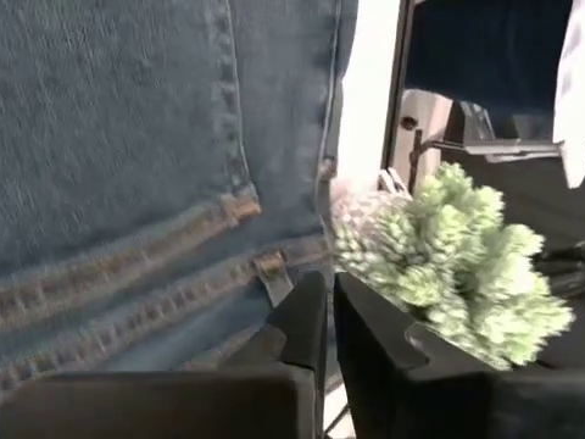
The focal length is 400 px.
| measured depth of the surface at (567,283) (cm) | 44 |
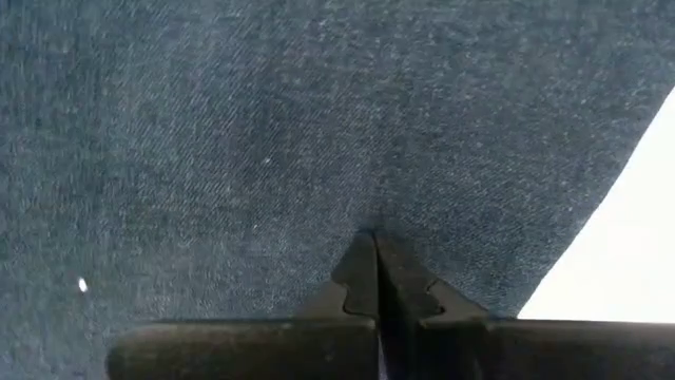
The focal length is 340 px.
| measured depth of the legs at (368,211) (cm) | 11 |
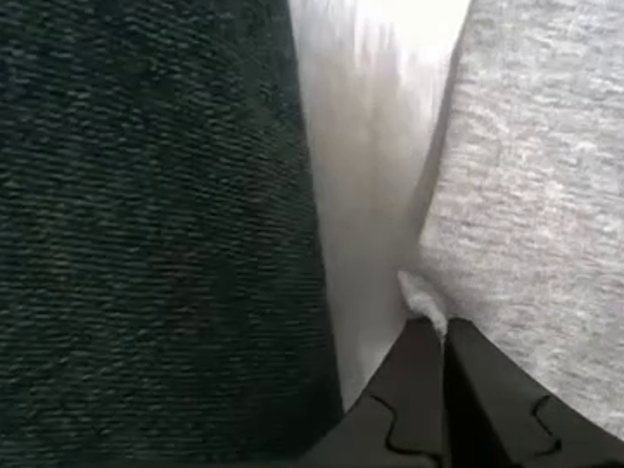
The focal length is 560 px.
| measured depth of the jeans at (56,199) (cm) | 9 |
